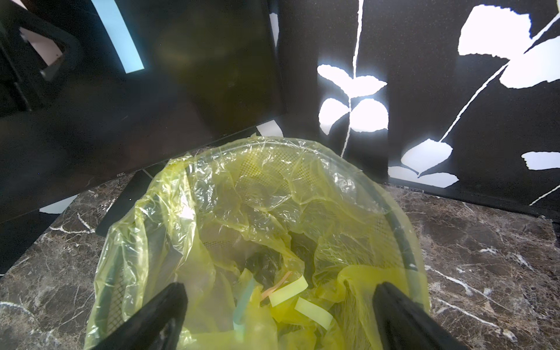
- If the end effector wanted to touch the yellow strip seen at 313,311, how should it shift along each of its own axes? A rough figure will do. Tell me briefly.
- It's 0.06 meters right, 0.22 meters down and 0.12 meters forward.
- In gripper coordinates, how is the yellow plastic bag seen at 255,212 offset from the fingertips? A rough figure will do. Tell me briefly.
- Move 0.03 meters left, 0.08 meters down and 0.18 meters forward.
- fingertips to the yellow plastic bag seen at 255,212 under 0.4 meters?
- Yes.
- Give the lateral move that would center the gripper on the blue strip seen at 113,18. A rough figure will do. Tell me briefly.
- Roughly 0.17 meters left.
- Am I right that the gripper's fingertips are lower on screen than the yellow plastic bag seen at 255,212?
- Yes.
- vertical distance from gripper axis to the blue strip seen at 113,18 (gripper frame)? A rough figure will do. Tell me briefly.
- Nudge it 0.13 meters up.
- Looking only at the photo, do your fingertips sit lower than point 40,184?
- Yes.
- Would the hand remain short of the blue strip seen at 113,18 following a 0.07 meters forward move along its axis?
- Yes.
